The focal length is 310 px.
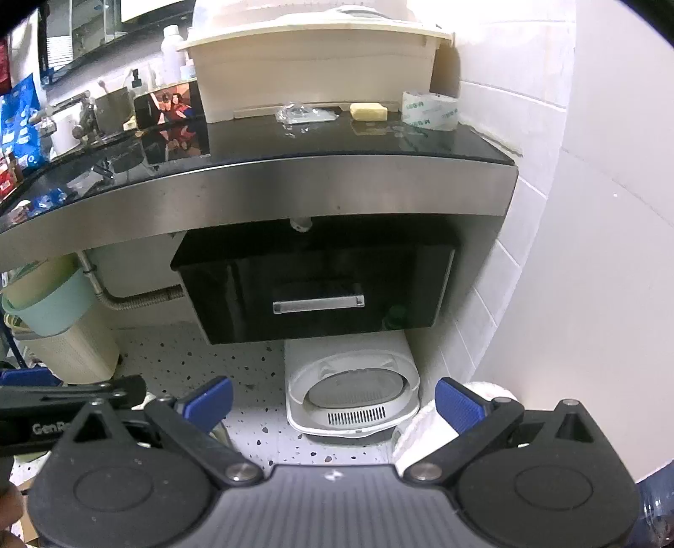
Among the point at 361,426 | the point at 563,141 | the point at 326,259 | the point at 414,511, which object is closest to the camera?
the point at 414,511

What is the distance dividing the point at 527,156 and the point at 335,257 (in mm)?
329

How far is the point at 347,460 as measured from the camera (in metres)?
0.792

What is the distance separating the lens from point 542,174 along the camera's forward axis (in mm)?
254

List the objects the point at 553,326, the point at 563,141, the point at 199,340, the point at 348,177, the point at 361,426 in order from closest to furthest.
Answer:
the point at 563,141, the point at 553,326, the point at 348,177, the point at 361,426, the point at 199,340

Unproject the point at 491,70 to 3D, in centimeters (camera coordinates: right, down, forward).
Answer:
(19.2, -30.3, 28.1)

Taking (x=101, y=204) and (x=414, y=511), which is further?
(x=101, y=204)

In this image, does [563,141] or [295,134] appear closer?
[563,141]

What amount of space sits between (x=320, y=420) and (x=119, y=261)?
0.884 m

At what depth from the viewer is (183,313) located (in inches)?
45.18

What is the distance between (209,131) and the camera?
40.2 cm

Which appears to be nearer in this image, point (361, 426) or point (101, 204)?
point (101, 204)

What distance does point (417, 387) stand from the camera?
2.538ft

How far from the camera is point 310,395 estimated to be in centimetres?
76.4

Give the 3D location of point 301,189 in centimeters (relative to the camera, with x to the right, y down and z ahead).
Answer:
(-4.7, -13.6, 34.2)

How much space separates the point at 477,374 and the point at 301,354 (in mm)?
383

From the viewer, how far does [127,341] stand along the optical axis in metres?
1.062

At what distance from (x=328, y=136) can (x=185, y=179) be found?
18.0 centimetres

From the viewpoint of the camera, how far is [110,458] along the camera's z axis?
0.049m

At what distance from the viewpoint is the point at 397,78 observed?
0.431 meters

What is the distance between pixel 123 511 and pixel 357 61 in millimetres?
579

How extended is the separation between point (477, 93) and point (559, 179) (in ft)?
0.653

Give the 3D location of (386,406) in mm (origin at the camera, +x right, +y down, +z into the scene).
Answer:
(116, 259, 775)
